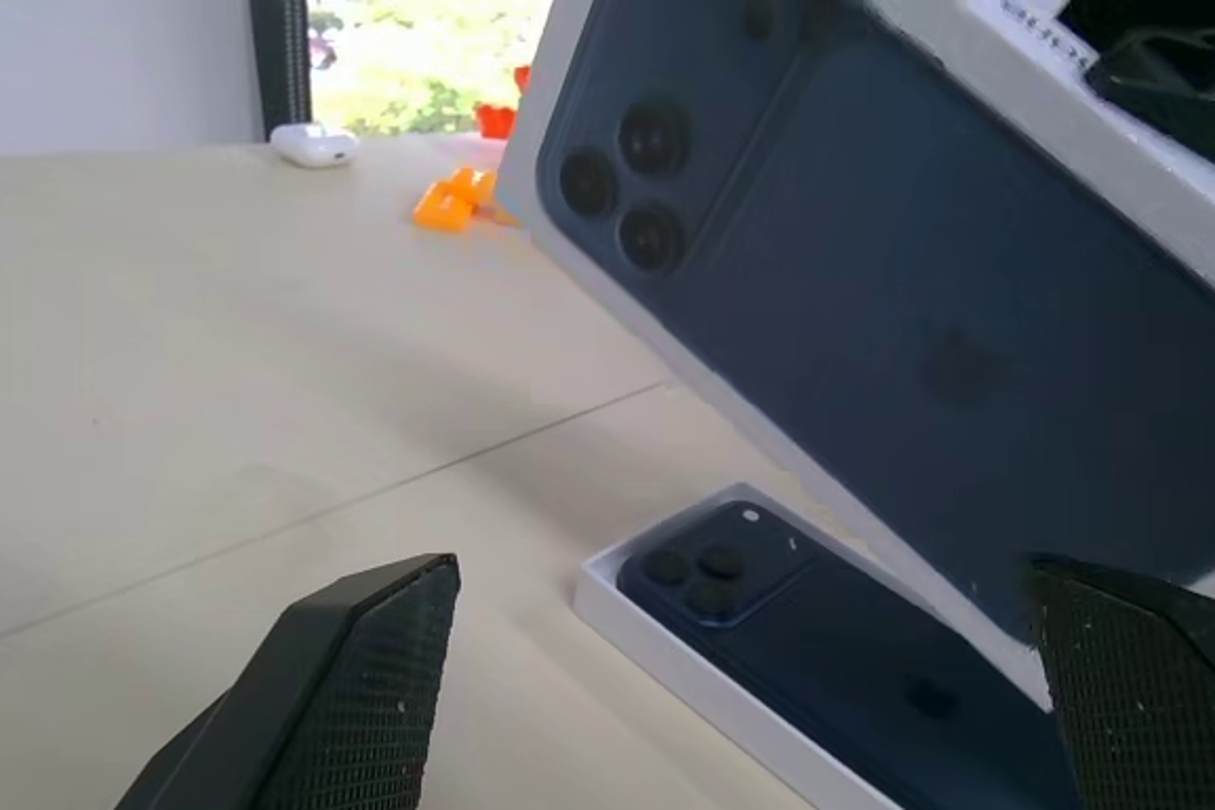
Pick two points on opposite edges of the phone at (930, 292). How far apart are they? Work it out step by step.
Physical size ≈ 7.0 cm
Opposite edges: (803, 449), (1043, 154)
Size in the image = √((1043 − 803)² + (449 − 154)²) = 380 px
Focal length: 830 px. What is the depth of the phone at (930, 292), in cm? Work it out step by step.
Depth = focal length × physical size / size in the image = 830 × 7.0 / 380 = 15.3 cm
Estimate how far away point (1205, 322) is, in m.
0.12
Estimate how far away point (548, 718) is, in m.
0.22
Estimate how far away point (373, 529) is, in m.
0.27
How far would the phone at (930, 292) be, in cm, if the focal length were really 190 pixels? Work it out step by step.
Depth = focal length × physical size / size in the image = 190 × 7.0 / 380 = 3.5 cm
